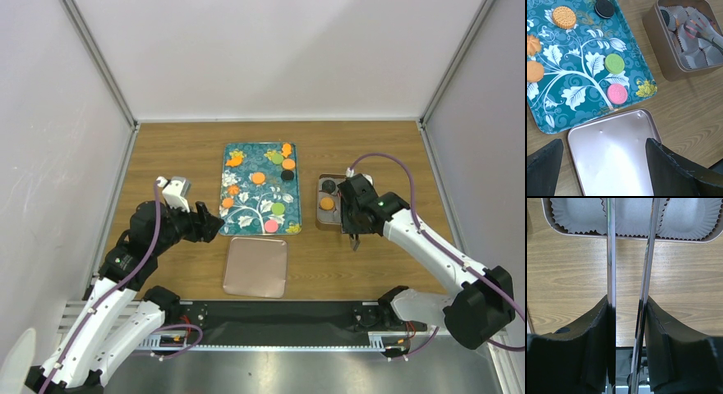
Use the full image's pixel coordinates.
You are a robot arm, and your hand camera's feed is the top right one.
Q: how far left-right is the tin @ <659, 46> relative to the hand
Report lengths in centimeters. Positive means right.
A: 12.9
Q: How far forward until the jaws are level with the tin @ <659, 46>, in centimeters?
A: 33.9
